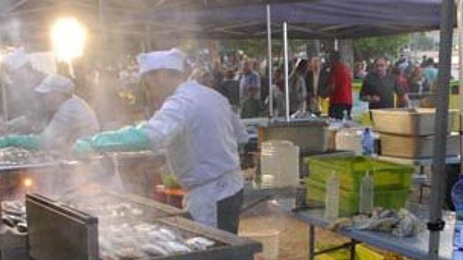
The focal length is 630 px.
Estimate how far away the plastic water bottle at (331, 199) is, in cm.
436.3
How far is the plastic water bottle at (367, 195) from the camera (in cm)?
427.0
